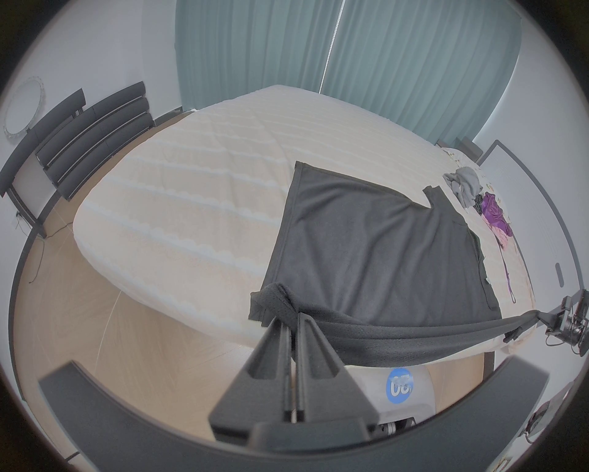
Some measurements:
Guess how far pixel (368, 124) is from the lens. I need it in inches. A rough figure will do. 27 inches
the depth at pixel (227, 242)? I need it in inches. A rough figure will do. 8 inches
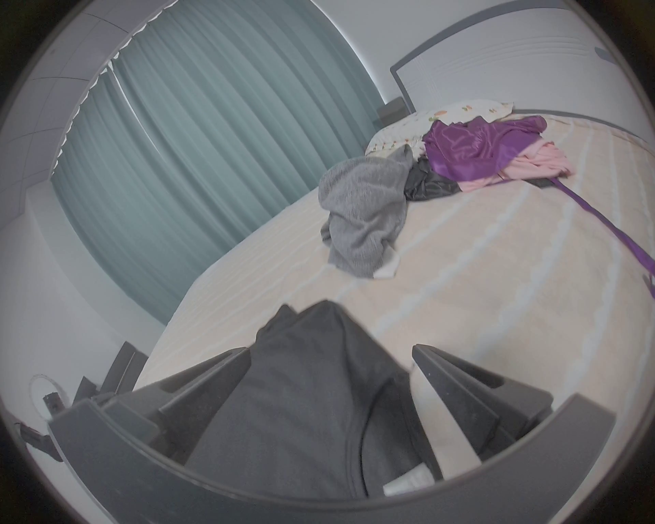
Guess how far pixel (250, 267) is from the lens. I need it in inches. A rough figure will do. 22 inches
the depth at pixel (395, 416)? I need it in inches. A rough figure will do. 4 inches
